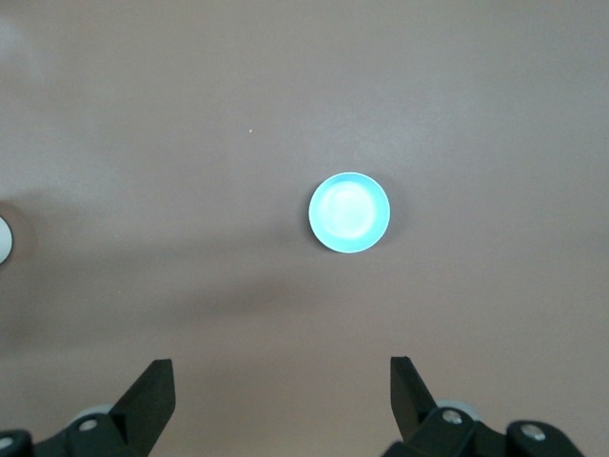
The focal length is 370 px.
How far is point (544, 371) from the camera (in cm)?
61.0
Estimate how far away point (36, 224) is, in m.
0.599
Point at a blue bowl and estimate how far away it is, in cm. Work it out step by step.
Location: (349, 204)
Edges: (308, 212), (389, 212)
Size in the image = 389 − 308 = 81 px
True size ≈ 12.1 cm
Distance = focal length × true size / size in the image = 370 × 12.1 / 81 = 55.3 cm
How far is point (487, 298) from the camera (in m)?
0.596
